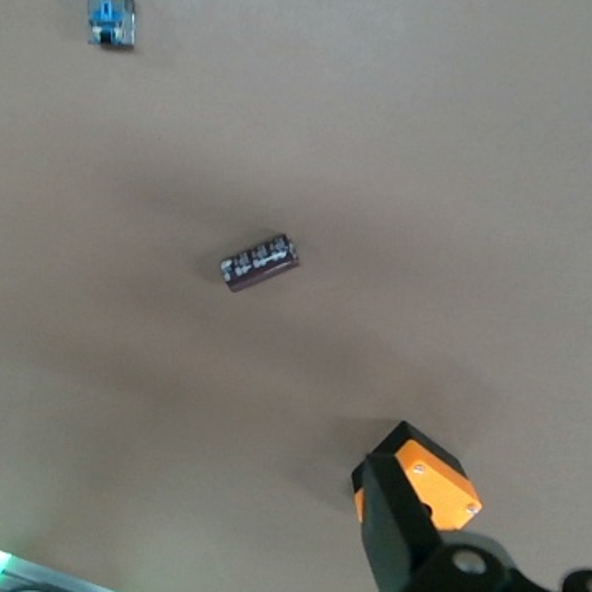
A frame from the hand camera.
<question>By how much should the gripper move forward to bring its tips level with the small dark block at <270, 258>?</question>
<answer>36.7 cm</answer>
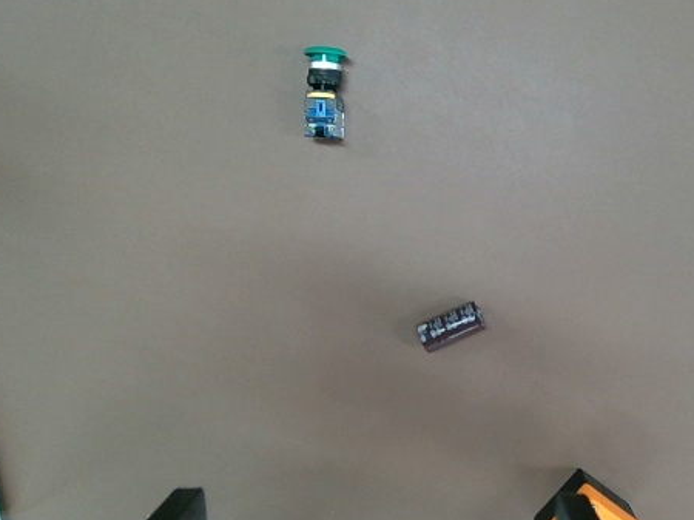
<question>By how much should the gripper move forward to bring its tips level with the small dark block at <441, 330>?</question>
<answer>40.3 cm</answer>
